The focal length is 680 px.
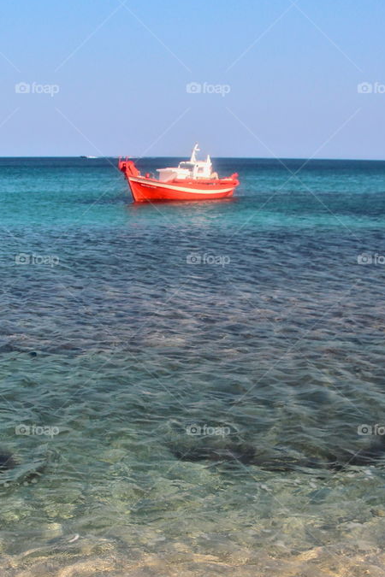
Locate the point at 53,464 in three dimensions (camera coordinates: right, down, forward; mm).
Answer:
(-1910, 2417, 9029)

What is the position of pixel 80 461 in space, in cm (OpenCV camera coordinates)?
(-155, 240, 916)

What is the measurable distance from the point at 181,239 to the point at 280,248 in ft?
18.4

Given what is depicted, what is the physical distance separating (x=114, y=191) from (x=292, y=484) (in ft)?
223

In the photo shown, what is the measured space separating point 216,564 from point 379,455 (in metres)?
3.82

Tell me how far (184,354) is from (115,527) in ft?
22.4

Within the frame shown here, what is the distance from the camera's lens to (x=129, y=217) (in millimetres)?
46440

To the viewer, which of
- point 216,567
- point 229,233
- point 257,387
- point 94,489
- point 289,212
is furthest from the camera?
point 289,212

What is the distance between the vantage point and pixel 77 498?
8128 mm

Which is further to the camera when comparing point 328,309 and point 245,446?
point 328,309

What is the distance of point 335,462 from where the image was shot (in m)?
9.40

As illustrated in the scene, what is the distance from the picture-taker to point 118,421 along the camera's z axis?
1055 cm

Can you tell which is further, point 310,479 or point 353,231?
point 353,231

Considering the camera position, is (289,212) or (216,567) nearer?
(216,567)

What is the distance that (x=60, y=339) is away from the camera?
49.4 ft

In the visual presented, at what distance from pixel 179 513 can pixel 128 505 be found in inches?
25.2

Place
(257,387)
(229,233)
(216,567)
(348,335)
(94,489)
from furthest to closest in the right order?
1. (229,233)
2. (348,335)
3. (257,387)
4. (94,489)
5. (216,567)

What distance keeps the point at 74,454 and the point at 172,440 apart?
149cm

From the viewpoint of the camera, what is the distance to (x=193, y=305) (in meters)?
19.0

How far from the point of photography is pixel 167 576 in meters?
6.48

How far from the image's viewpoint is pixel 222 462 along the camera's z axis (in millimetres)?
9302

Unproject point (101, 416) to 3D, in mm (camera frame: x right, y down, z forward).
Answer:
(-1464, 2061, 10706)

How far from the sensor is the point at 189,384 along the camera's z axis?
12223mm
